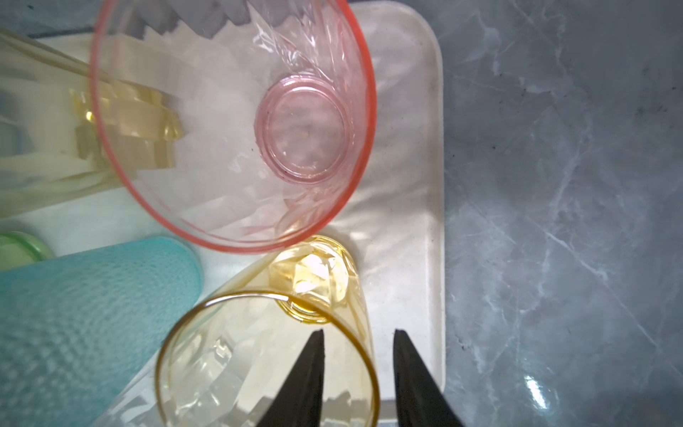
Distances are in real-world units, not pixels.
- the spot at pixel [376, 264] / the spot at pixel [320, 93] distance: 115 millimeters
- closer: the spot at pixel [320, 93] or the spot at pixel [525, 293]: the spot at pixel [320, 93]
- the spot at pixel [206, 289] range from camera: 182 millimeters
- distance camera to the spot at pixel [218, 15]: 149 millimeters
- farther one between the spot at pixel [376, 264] and the spot at pixel [391, 32]: the spot at pixel [376, 264]
